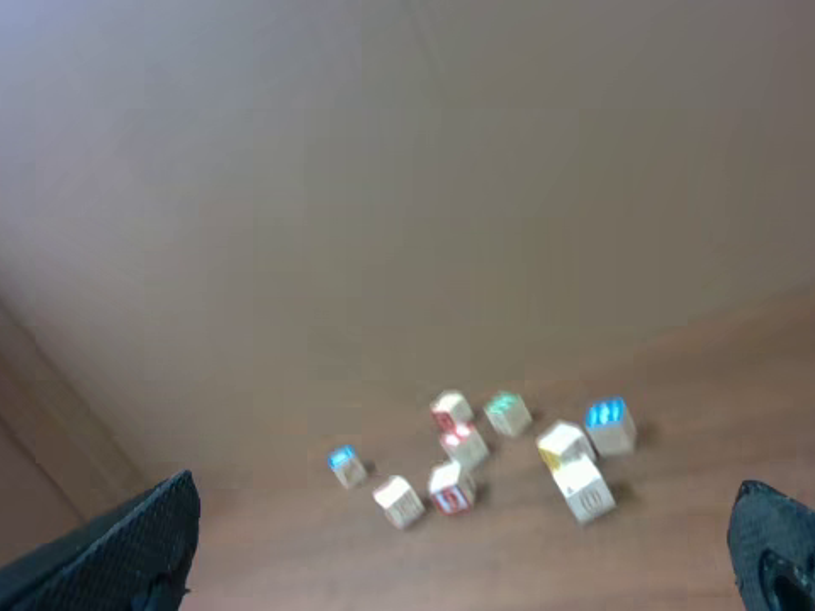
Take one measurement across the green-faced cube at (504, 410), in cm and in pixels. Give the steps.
Physical span ≈ 4.3 cm
Opposite edges: (493, 399), (523, 429)
Span in pixels = sqrt((523 - 493)^2 + (429 - 399)^2) = 42 px
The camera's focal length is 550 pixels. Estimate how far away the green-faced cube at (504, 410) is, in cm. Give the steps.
Depth = focal length * physical span / span in pixels = 550 * 4.3 / 42 = 56.3 cm
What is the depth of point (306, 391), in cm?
78.5
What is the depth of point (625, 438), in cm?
44.6
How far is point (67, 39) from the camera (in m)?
0.65
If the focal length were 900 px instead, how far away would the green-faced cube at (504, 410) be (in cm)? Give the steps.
Depth = focal length * physical span / span in pixels = 900 * 4.3 / 42 = 92.1 cm
